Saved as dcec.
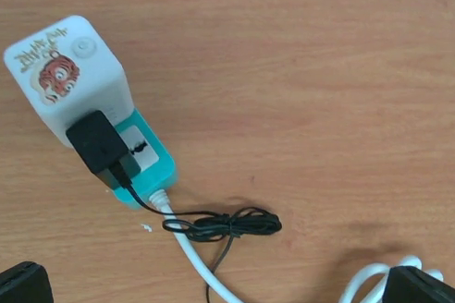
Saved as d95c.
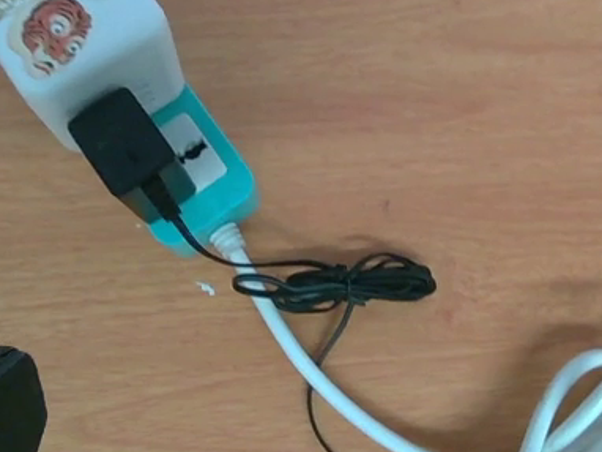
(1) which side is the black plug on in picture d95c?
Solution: left
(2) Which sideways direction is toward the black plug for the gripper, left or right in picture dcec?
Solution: left
